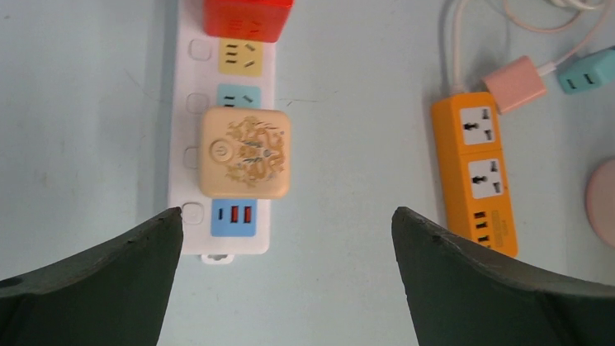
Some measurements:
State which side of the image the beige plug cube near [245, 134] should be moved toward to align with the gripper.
Right.
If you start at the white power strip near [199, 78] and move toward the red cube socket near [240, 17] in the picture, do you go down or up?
Up.
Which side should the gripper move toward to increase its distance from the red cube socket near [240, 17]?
Right.
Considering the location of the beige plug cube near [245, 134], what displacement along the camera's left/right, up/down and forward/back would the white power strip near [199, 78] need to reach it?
1.7 inches right, then 1.9 inches down, then 2.1 inches back.
